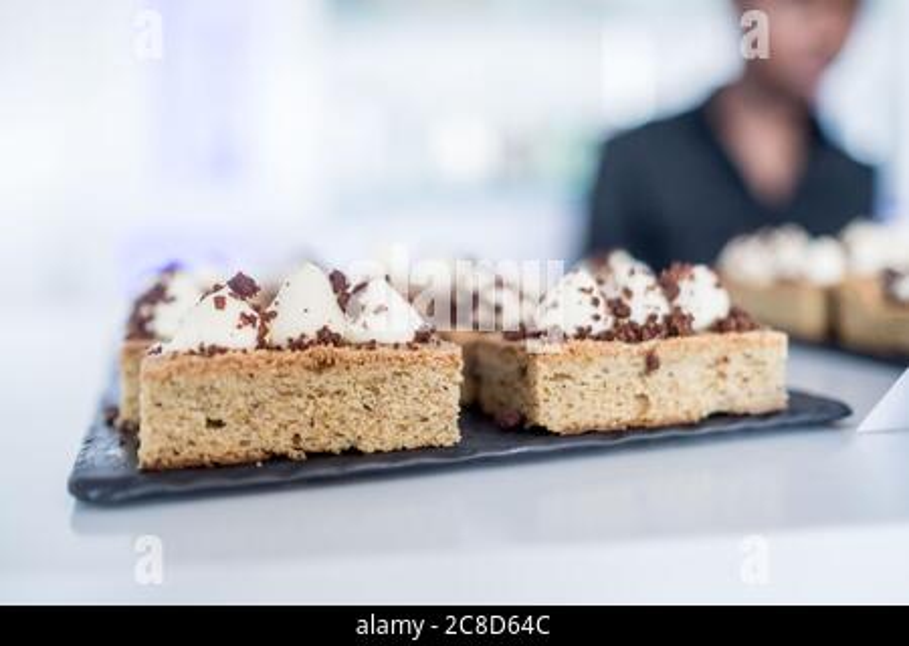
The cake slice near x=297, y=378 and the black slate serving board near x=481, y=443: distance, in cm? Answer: The distance is about 6.0 centimetres.
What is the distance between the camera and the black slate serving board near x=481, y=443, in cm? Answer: Maybe 51.1 centimetres.
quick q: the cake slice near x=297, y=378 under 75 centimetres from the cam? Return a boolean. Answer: true
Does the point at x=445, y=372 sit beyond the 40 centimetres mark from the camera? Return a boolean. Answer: true
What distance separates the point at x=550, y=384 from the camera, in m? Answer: 0.524 metres, roughly.
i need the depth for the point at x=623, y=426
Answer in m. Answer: Estimated at 0.532 metres.
